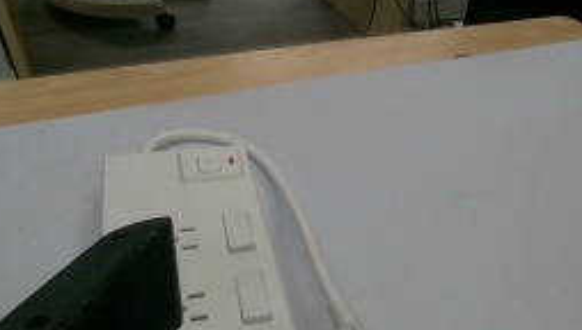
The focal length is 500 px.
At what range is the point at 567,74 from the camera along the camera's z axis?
50.8cm

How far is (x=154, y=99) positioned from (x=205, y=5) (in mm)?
1622

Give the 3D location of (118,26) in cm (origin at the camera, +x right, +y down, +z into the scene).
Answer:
(-57.3, -46.0, 177.6)

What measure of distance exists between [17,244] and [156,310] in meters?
0.239

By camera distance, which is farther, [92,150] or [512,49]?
[512,49]

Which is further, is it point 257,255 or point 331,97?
point 331,97

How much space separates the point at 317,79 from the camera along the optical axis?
1.487 feet

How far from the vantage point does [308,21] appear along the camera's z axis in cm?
192.6

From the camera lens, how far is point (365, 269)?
0.292 metres

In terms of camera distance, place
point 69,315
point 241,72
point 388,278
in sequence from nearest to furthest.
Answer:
point 69,315 → point 388,278 → point 241,72

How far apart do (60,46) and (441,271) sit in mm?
1621

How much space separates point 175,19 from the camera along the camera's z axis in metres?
1.828

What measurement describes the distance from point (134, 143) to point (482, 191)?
25.2cm

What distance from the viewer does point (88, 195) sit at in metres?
0.322

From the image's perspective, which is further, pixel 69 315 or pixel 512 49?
pixel 512 49

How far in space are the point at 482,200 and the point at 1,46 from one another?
1.352m

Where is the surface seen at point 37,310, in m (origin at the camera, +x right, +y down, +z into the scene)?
(-0.033, 0.019, 0.068)

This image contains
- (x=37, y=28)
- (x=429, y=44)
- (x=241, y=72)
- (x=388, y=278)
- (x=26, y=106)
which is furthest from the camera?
(x=37, y=28)

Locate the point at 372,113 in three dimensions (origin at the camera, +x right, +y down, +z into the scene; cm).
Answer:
(6.9, -4.3, 41.9)

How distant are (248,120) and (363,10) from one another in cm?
152.0

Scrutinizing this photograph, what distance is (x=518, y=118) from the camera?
1.426 feet

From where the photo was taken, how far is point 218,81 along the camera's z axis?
476 millimetres

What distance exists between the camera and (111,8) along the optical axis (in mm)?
1672
